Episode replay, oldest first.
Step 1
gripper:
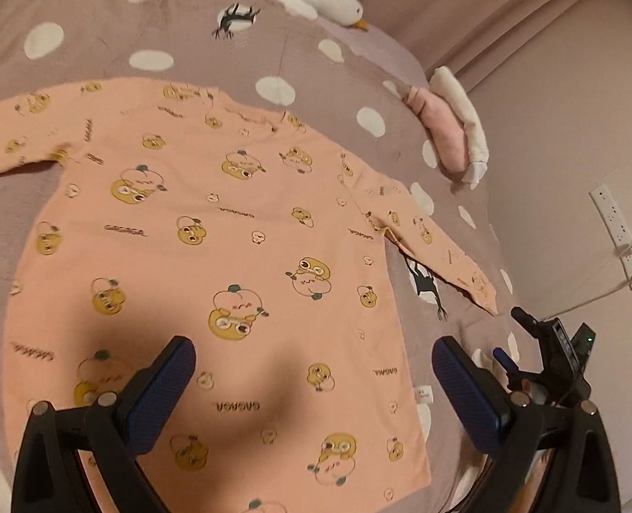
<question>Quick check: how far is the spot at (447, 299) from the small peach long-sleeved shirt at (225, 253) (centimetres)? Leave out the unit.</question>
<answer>32.7</answer>
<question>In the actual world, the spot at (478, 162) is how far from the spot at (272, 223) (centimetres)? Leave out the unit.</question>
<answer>53.8</answer>
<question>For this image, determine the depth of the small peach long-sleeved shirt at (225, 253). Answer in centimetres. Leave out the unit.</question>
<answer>22.1</answer>
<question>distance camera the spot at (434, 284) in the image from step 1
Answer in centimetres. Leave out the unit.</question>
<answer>38.7</answer>
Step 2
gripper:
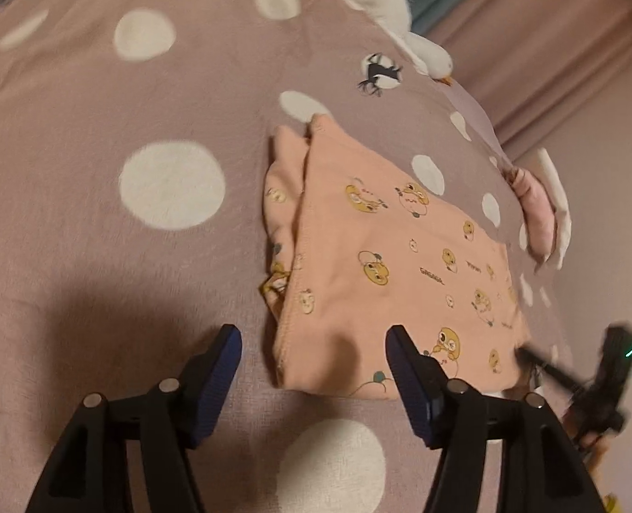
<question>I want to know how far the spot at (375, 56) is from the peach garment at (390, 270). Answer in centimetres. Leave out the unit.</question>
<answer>36.1</answer>
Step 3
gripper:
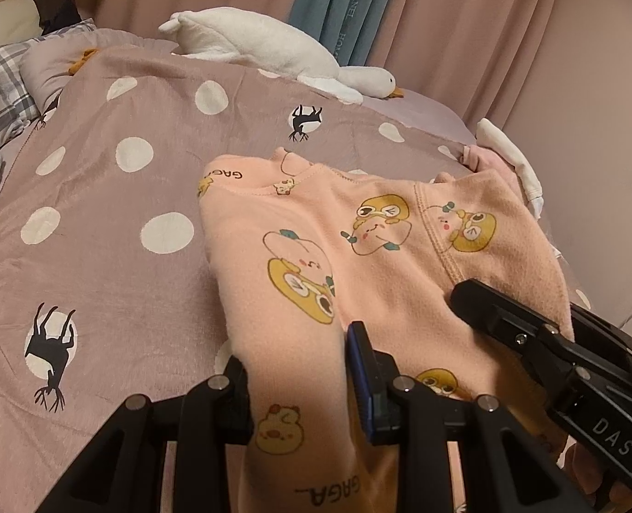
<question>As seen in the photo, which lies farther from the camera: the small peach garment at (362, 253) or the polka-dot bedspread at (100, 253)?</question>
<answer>polka-dot bedspread</answer>
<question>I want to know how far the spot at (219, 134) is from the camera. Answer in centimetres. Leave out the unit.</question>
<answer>45.4</answer>
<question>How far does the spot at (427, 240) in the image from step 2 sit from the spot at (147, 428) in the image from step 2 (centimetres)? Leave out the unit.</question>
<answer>26.8</answer>
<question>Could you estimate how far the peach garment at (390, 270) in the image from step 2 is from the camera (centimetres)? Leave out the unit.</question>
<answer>20.5</answer>
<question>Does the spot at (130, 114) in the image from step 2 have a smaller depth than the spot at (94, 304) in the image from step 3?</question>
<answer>yep</answer>
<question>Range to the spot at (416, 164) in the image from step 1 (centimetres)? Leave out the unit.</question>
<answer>54.6</answer>
